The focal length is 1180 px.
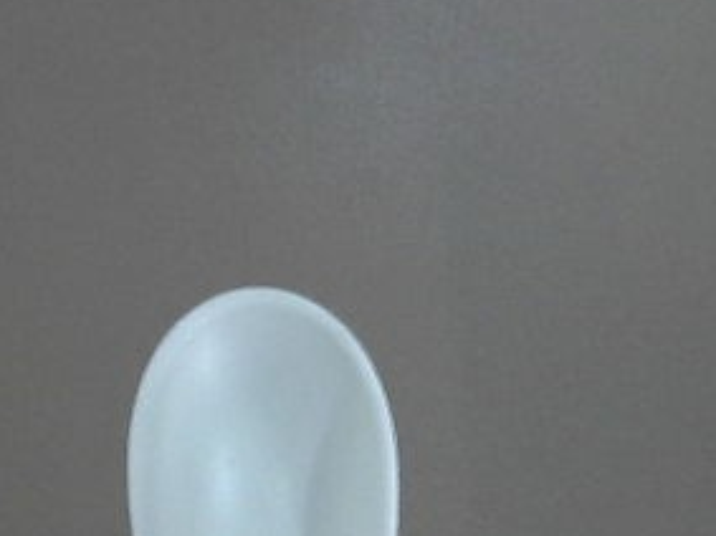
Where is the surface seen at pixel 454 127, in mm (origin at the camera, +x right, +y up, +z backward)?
(23, 35, -304)

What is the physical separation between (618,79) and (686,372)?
0.258 feet

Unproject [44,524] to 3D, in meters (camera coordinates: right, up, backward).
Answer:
(-0.067, -0.055, -0.245)

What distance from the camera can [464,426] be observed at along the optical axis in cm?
28.4

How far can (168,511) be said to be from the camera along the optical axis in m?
0.165

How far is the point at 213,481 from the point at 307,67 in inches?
5.93

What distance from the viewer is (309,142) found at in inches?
11.42

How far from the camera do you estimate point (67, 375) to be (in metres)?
0.255

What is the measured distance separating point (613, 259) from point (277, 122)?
0.092 meters

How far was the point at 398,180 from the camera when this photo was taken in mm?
295

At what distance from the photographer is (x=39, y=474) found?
0.247 m

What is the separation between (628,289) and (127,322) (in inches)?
5.03

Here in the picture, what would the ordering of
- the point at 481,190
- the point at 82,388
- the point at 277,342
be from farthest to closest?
the point at 481,190
the point at 82,388
the point at 277,342

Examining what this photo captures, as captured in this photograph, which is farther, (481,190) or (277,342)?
(481,190)

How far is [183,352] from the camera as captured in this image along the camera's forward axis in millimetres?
178

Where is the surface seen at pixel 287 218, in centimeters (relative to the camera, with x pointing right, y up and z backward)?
(-1.7, 1.2, -28.3)

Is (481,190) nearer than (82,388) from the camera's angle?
No

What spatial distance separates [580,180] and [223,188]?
9.4 centimetres

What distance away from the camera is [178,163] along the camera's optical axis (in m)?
0.277

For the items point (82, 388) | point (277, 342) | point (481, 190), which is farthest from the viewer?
point (481, 190)

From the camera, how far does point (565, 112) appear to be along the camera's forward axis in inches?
12.46

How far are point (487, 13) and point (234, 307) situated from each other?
0.523 feet
